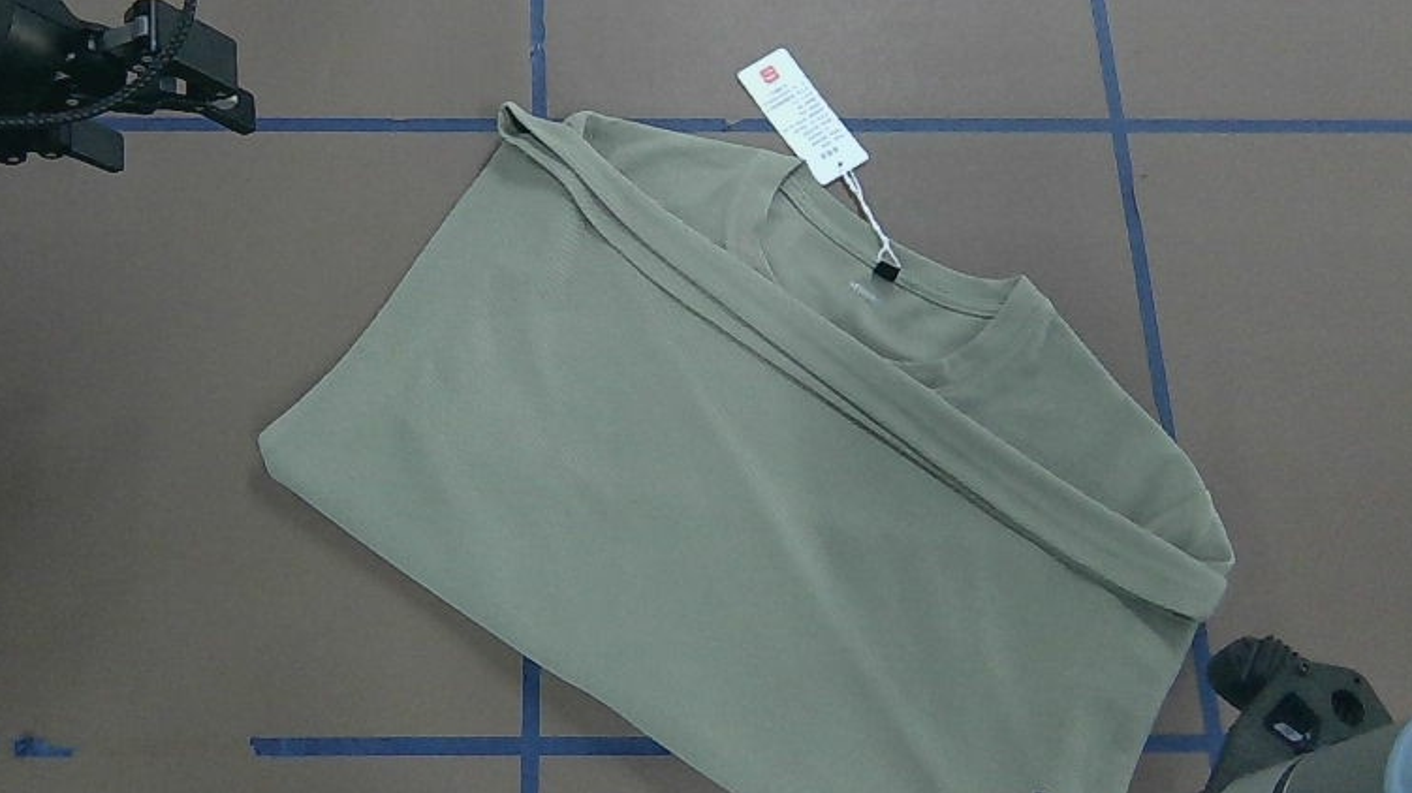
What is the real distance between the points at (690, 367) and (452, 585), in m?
0.200
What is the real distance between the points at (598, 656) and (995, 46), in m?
0.506
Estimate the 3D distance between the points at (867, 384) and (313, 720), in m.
0.392
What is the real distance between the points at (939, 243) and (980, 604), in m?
0.234
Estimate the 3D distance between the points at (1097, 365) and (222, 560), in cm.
55.8
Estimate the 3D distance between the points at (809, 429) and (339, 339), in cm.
30.4
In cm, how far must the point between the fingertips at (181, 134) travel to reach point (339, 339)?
20.4
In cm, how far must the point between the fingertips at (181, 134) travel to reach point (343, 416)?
20.6
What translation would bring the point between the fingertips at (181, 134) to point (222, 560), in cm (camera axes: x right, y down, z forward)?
-0.6, 24.5, 10.6
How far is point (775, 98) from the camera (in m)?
0.903
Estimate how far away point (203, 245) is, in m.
0.863
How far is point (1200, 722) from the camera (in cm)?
76.4
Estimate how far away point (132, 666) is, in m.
0.769
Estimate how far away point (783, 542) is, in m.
0.789
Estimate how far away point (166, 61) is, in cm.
57.6
